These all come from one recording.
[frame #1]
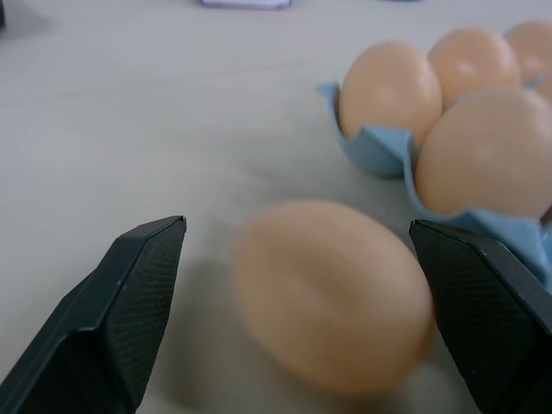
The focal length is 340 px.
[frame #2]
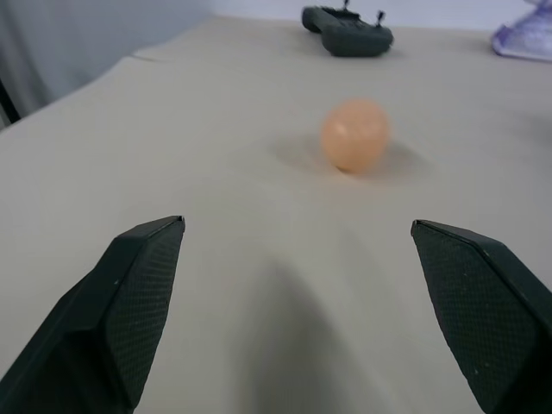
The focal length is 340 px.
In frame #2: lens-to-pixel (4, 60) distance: 96.2 centimeters.
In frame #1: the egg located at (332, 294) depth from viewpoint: 6.9 centimeters.
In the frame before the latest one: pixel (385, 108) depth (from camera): 12.7 centimeters.
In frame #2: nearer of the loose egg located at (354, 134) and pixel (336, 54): The loose egg located at (354, 134).
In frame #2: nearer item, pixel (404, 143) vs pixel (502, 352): Pixel (502, 352).
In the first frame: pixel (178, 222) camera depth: 9.5 centimeters.
